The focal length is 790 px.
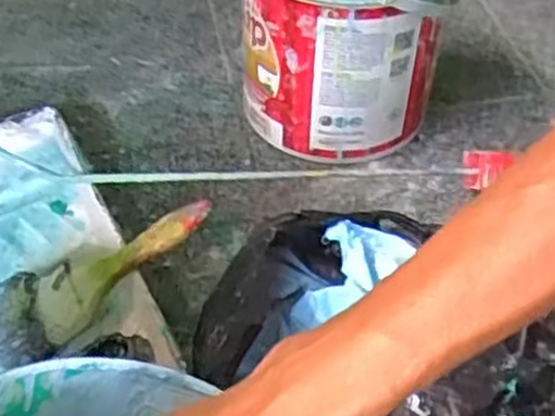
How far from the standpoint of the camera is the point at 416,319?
26.4 centimetres

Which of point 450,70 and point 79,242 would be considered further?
point 450,70

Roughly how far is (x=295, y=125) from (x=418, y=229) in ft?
0.700

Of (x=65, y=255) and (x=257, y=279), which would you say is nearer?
(x=257, y=279)

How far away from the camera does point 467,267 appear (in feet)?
0.885

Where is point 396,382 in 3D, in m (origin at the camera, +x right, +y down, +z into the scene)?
(0.038, 0.056, 0.259)

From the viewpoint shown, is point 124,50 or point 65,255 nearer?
point 65,255

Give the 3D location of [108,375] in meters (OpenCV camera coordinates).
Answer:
(-0.079, 0.078, 0.371)

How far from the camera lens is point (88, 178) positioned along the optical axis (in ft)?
1.978

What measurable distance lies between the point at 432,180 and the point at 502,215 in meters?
0.433

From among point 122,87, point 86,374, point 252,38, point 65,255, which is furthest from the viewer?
point 122,87

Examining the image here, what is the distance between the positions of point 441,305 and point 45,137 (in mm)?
484

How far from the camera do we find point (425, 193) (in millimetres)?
701

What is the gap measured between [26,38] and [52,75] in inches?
3.16

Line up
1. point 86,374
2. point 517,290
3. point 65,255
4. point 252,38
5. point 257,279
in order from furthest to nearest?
point 252,38 > point 65,255 > point 257,279 > point 86,374 > point 517,290

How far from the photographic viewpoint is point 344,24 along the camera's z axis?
607 mm

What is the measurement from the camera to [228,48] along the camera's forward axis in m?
0.833

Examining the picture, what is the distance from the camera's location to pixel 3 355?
531 millimetres

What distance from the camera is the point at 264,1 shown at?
2.061 feet

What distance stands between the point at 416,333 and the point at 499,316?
0.027 meters

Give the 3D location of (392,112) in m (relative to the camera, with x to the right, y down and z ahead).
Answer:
(0.099, -0.083, 0.685)

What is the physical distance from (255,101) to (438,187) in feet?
0.592

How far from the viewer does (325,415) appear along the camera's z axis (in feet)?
0.847
